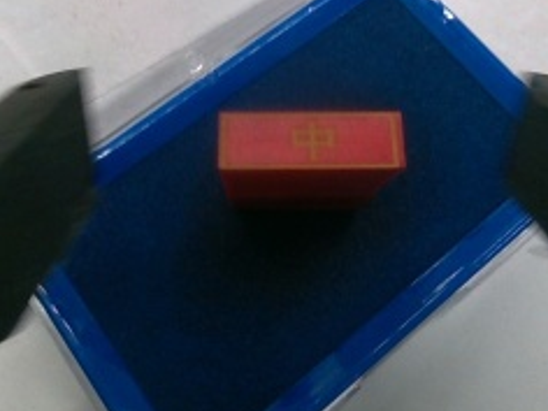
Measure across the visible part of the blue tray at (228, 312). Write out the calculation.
Actual size: about 13.2 cm
Edges: (83, 369), (507, 72)
Size in pixels = sqrt((507 - 83)^2 + (369 - 72)^2) = 518 px
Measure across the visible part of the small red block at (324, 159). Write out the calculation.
Actual size: about 3.2 cm
Edges: (219, 159), (405, 159)
Size in pixels = 405 - 219 = 186 px
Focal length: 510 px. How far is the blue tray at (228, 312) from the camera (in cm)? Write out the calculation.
Depth = focal length * actual size / size in pixels = 510 * 13.2 / 518 = 13.0 cm
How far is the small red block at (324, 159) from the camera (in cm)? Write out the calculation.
Depth = focal length * actual size / size in pixels = 510 * 3.2 / 186 = 8.8 cm
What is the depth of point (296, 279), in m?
0.123
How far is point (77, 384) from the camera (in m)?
0.127
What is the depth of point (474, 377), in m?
0.130
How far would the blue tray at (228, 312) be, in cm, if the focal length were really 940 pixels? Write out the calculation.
Depth = focal length * actual size / size in pixels = 940 * 13.2 / 518 = 24.0 cm
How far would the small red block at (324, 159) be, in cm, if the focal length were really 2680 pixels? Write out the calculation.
Depth = focal length * actual size / size in pixels = 2680 * 3.2 / 186 = 46.1 cm
